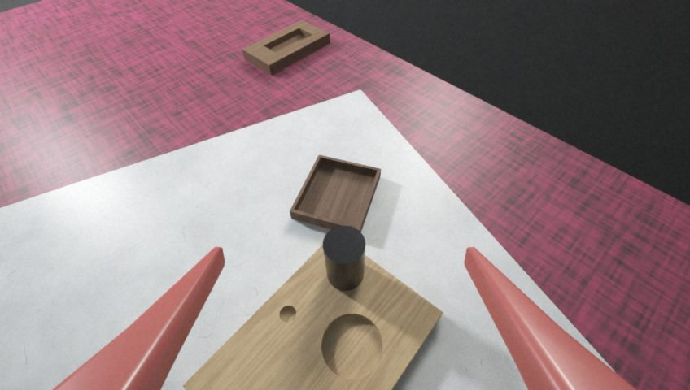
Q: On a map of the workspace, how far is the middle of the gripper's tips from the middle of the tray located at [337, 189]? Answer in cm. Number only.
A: 13.7
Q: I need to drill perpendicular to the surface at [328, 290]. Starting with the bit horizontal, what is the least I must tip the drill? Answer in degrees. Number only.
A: 89
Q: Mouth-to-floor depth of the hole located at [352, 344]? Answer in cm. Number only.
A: 0.6
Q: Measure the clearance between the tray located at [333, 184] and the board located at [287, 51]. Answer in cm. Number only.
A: 18.3
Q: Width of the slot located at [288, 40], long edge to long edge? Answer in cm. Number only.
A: 3.1
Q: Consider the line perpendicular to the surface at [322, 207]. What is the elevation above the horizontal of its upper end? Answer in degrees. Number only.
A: 90
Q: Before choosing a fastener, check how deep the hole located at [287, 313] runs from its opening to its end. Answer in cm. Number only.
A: 0.4
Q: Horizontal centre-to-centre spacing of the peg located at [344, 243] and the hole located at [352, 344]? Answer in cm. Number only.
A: 5.5
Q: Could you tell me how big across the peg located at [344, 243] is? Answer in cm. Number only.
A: 3.0
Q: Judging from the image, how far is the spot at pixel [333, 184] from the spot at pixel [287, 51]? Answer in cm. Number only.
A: 24.5
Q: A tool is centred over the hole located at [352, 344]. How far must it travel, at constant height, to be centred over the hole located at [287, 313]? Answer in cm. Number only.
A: 5.4
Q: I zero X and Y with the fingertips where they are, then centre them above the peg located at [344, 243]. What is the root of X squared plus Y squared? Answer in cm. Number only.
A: 5.0
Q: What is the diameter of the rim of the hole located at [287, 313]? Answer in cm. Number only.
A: 1.3
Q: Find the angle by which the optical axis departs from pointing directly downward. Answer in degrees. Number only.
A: 37
